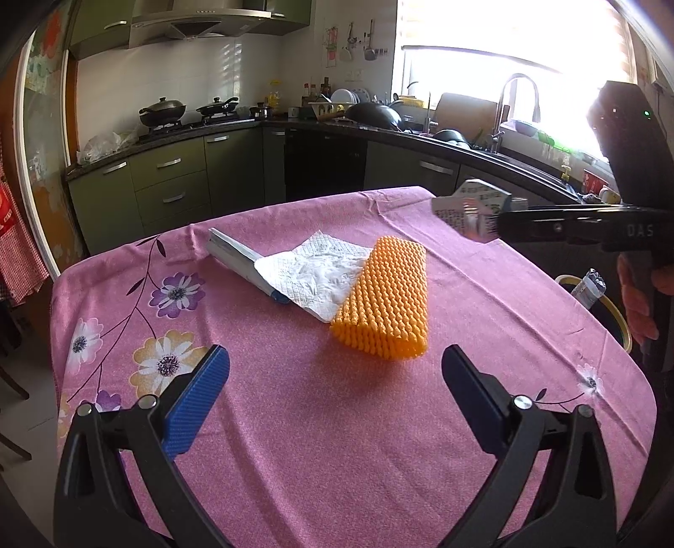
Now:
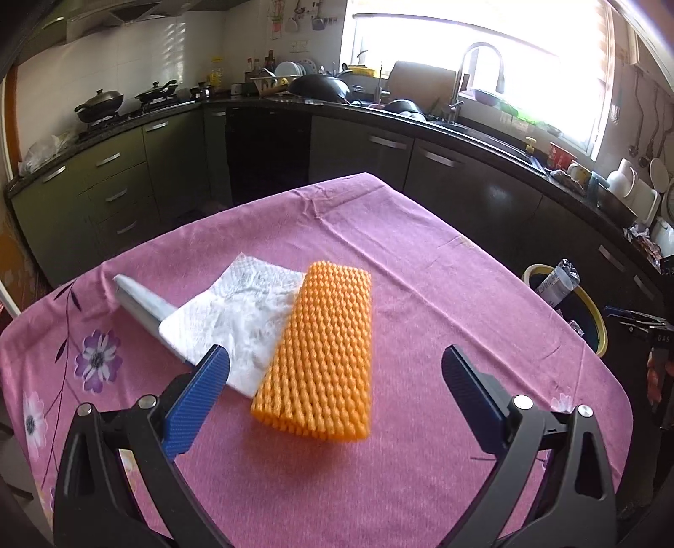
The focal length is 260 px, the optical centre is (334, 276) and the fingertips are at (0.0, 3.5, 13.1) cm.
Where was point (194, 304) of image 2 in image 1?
[281, 256]
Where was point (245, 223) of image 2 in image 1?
[322, 210]
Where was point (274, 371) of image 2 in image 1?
[352, 298]
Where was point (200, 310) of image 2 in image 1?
[287, 261]
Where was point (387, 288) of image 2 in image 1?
[437, 266]
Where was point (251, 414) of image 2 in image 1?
[329, 330]
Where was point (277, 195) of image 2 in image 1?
[347, 194]
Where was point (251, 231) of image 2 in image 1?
[326, 217]
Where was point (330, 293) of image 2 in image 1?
[394, 257]
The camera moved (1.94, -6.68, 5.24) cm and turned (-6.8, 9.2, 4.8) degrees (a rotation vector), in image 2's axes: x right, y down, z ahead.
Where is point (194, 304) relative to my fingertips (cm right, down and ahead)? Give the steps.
Same point in image 1: (281, 256)
Lens distortion: large, but it mostly cancels out here
Without the rotation = (281, 256) rotated by (6.8, -9.2, -4.8) degrees = (231, 229)
Shift in y = 229 - 304 = -75 px
Pixels from centre = 229 - 276 = -47 px
Depth = (focal length * move down - pixels from centre * move ahead) / shift = (260 * (-6.68) - (-47) * 5.24) / (-75) = (-1736.8 - (-246.28)) / (-75) = -1490.52 / (-75) = 19.9 cm
Right of the camera: about -12.1 cm
Down from the camera: about 2.4 cm
Offset = (right, down, depth) - fingertips = (-12.1, 2.4, 19.9) - (0.0, 3.5, 13.1) = (-12.1, -1.1, 6.8) cm
Between the fingers? no
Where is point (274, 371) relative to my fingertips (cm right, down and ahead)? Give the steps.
Same point in image 1: (352, 298)
Lens distortion: small
Without the rotation = (352, 298) rotated by (6.8, -9.2, -4.8) degrees = (311, 267)
Shift in y = 267 - 371 = -104 px
Pixels from centre = 267 - 276 = -9 px
Depth = (focal length * move down - pixels from centre * move ahead) / shift = (260 * (-6.68) - (-9) * 5.24) / (-104) = (-1736.8 - (-47.16)) / (-104) = -1689.64 / (-104) = 16.2 cm
Right of the camera: about -4.0 cm
Down from the camera: about 6.3 cm
Offset = (right, down, depth) - fingertips = (-4.0, 6.3, 16.2) - (0.0, 3.5, 13.1) = (-4.0, 2.8, 3.1) cm
Between the fingers? no
